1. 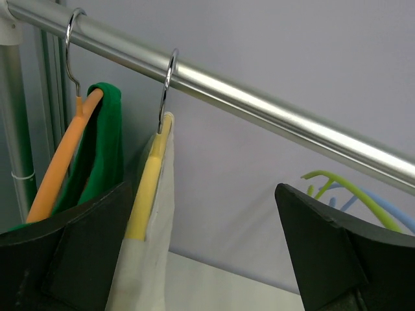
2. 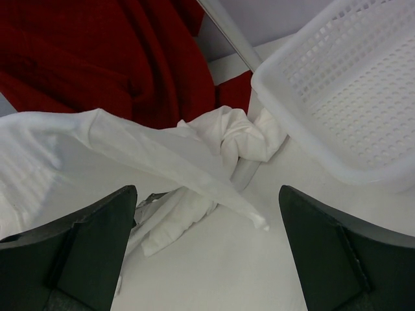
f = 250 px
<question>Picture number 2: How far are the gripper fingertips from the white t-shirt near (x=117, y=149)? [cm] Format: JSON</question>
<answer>{"value_cm": 9.9}</answer>
